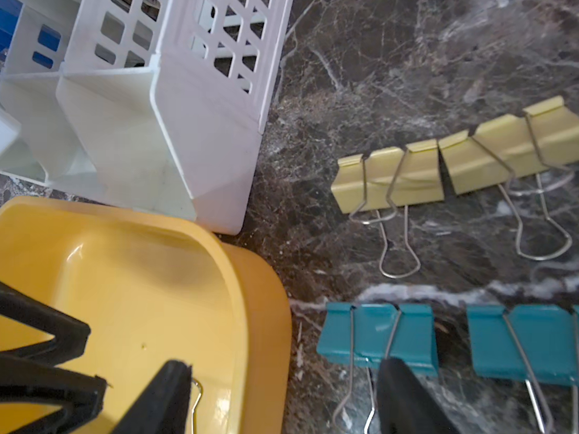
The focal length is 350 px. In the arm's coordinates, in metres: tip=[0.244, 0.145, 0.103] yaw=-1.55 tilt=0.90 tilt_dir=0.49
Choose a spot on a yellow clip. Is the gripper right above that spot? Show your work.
Yellow clip: pixel (562, 132)
Where the gripper would land: (361, 352)
Error right in the image ≈ 0.086 m
Error up in the image ≈ 0.078 m
Image right, in the arm's axes = (cos(yaw), sin(yaw)) = (cos(-1.55), sin(-1.55)) = (0.021, -1.000)
Image up, in the arm's axes = (-sin(yaw), cos(yaw)) = (1.000, 0.021)
Move = error right × image right + error up × image up = 0.086 × (0.021, -1.000) + 0.078 × (1.000, 0.021) = (0.080, -0.084) m
Target = tip + move = (0.244, 0.145) + (0.080, -0.084) = (0.324, 0.061) m
Length of the move = √(0.080² + (-0.084)²) = 0.116 m
Lined up (within 0.02 m)? 0.116 ≥ 0.02, so no
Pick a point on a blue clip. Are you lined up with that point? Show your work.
Blue clip: pixel (412, 347)
Where the gripper would land: (361, 352)
Error right in the image ≈ 0.021 m
Error up in the image ≈ 0.003 m
Image right, in the arm's axes = (cos(yaw), sin(yaw)) = (cos(-1.55), sin(-1.55)) = (0.021, -1.000)
Image up, in the arm's axes = (-sin(yaw), cos(yaw)) = (1.000, 0.021)
Move = error right × image right + error up × image up = 0.021 × (0.021, -1.000) + 0.003 × (1.000, 0.021) = (0.003, -0.021) m
Target = tip + move = (0.244, 0.145) + (0.003, -0.021) = (0.247, 0.124) m
Length of the move = √(0.003² + (-0.021)²) = 0.021 m
Lined up (within 0.02 m)? 0.021 ≥ 0.02, so no
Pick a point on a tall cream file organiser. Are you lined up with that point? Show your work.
Tall cream file organiser: pixel (80, 89)
Where the gripper would land: (361, 352)
Error right in the image ≈ -0.138 m
Error up in the image ≈ 0.130 m
Image right, in the arm's axes = (cos(yaw), sin(yaw)) = (cos(-1.55), sin(-1.55)) = (0.021, -1.000)
Image up, in the arm's axes = (-sin(yaw), cos(yaw)) = (1.000, 0.021)
Move = error right × image right + error up × image up = -0.138 × (0.021, -1.000) + 0.130 × (1.000, 0.021) = (0.127, 0.141) m
Target = tip + move = (0.244, 0.145) + (0.127, 0.141) = (0.371, 0.286) m
Length of the move = √(0.127² + 0.141²) = 0.190 m
Lined up (within 0.02 m)? 0.190 ≥ 0.02, so no
